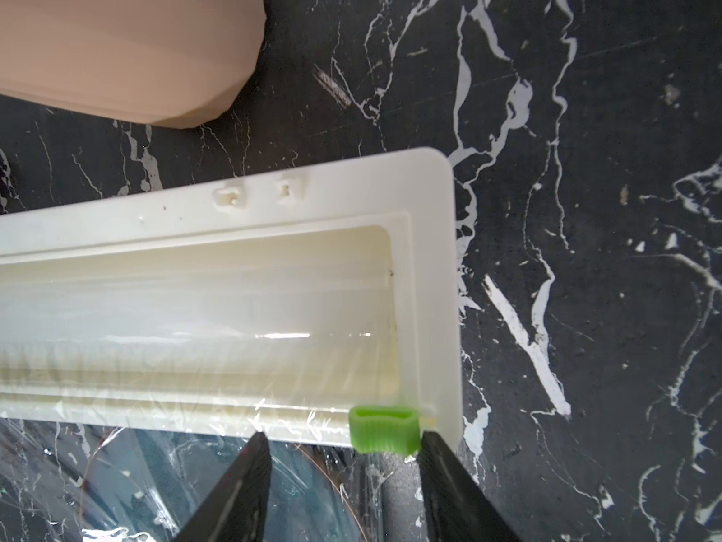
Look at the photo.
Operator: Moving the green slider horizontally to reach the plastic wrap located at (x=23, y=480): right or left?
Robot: Left
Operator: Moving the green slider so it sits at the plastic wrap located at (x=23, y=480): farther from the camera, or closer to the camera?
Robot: Farther
